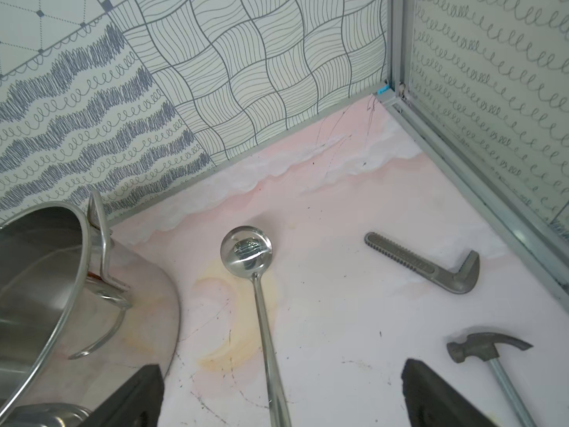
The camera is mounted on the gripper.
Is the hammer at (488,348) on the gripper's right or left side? Right.
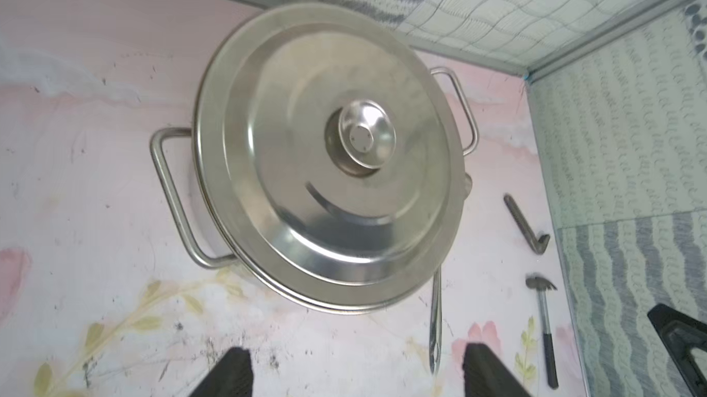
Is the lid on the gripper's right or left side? Left.
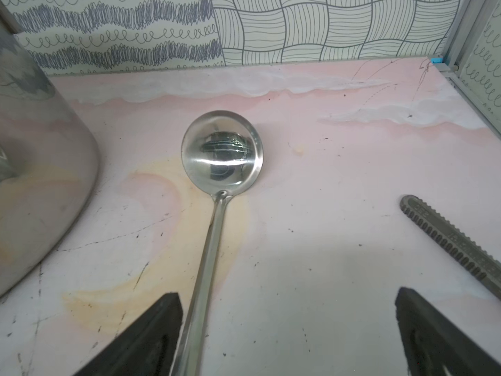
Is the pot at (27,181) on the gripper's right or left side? Left.
